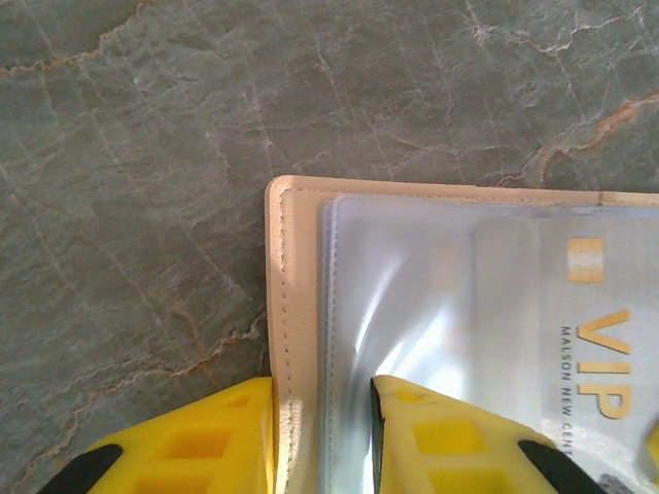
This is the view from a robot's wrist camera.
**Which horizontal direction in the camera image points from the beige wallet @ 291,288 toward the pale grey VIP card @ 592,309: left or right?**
Right.

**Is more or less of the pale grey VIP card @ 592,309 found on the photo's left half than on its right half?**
Less.

